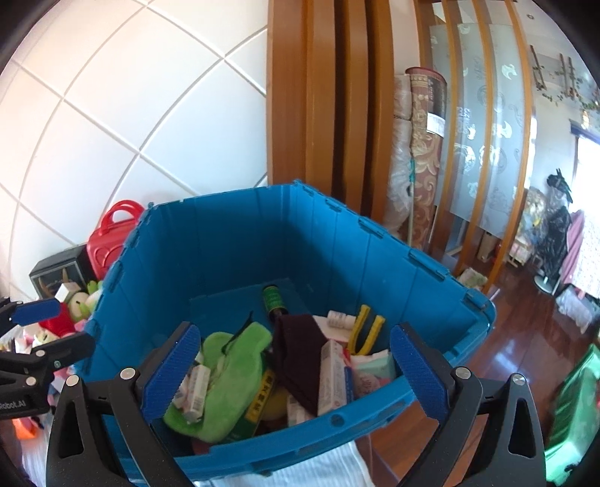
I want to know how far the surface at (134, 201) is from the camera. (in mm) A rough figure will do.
527
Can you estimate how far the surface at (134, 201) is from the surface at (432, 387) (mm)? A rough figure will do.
721
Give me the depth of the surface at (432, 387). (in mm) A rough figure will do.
65
